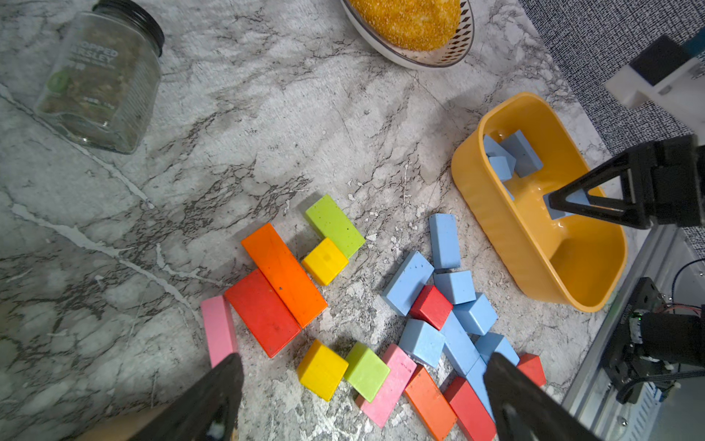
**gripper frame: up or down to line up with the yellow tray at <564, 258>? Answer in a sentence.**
In the tool frame, pointing straight at the yellow tray at <564, 258> requires the gripper to move down.

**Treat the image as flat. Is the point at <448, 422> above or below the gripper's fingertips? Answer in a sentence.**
In the image, the point at <448, 422> is below the gripper's fingertips.

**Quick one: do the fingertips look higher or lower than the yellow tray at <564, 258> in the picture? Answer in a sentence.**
In the picture, the fingertips appear lower than the yellow tray at <564, 258>.

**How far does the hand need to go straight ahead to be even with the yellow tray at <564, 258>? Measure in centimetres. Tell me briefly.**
Approx. 23.0 centimeters.

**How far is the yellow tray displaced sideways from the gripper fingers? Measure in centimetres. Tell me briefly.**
29.1 centimeters to the right or so.

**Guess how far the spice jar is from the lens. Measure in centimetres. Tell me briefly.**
Roughly 16.9 centimeters from the viewpoint.

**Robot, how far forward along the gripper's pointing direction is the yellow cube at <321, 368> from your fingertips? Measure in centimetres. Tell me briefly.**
6.2 centimeters or so.

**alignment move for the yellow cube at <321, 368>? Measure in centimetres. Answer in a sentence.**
Shift 3.0 centimeters to the left and 9.2 centimeters down.

